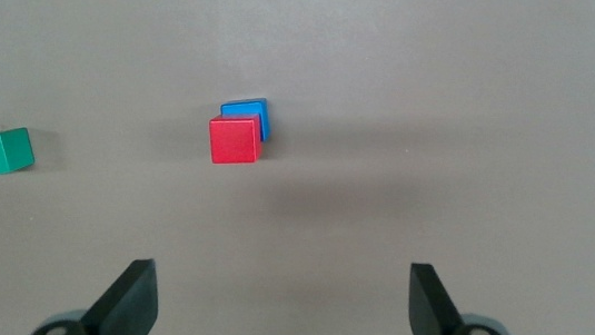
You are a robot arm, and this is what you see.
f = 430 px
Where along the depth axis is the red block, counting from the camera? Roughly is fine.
469 millimeters
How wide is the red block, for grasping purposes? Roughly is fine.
54 millimeters
